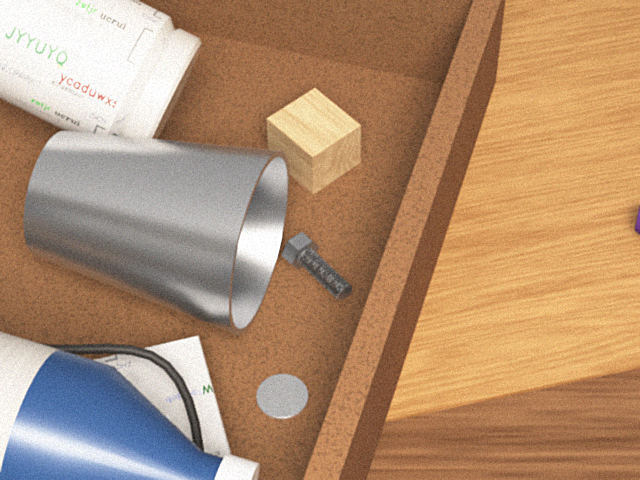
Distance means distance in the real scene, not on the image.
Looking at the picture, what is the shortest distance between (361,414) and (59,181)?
185 millimetres

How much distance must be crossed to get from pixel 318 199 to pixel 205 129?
7.9cm

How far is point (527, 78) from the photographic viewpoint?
32.80 inches

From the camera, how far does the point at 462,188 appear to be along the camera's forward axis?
783mm

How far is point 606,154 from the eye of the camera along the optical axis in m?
0.797

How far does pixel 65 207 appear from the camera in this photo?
68.4 centimetres

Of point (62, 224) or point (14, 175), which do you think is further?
point (14, 175)

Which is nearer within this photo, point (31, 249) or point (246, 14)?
point (31, 249)

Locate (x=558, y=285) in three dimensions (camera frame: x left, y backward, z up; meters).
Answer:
(-0.119, -0.743, -0.023)

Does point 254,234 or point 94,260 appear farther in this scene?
point 254,234

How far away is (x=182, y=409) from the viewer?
26.09 inches

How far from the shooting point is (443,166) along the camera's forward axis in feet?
2.273

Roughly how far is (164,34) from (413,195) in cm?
15.0

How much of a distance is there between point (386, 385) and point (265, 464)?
0.218 ft

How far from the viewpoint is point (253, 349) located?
0.716 m

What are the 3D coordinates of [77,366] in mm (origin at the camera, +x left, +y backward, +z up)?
(94, -577, -49)

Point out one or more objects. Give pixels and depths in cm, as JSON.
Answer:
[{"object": "coin", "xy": [282, 396], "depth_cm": 69.7}, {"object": "jar", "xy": [94, 64], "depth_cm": 70.9}]

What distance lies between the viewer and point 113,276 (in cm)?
69.2
